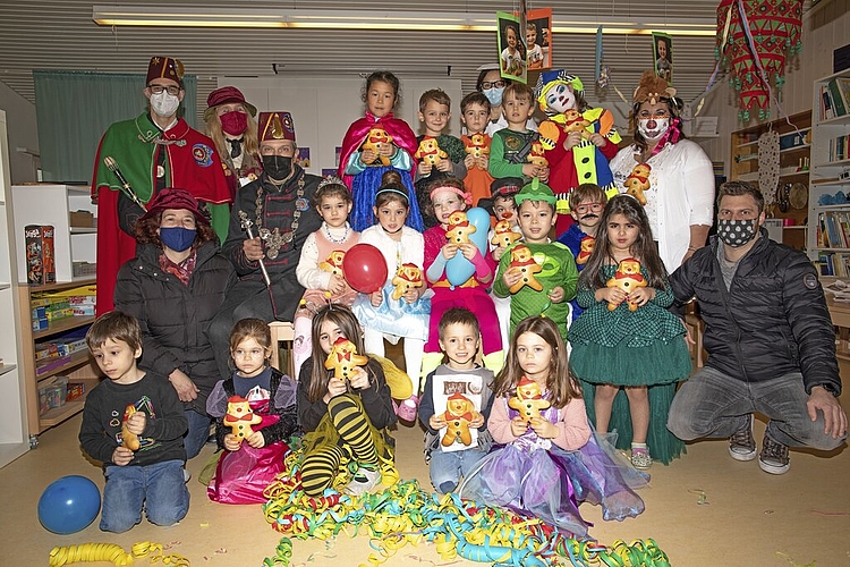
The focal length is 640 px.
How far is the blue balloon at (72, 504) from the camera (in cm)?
275.6
